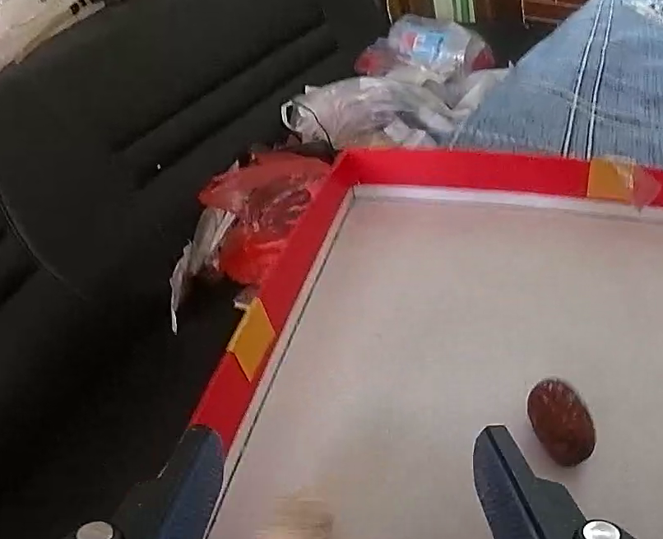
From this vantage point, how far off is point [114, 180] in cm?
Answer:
75.2cm
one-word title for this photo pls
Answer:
Tray
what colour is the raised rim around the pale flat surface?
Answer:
Red, with yellow patches
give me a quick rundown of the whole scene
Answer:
A pale, shallow tray with a coloured rim holds a brown oval item near the gripper's right finger. Behind it are a black padded seat, some crumpled plastic bags and a blue cloth with white stripes. A blurry tan patch shows at the bottom of the tray.
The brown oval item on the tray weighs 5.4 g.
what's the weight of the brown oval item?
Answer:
5.4 g
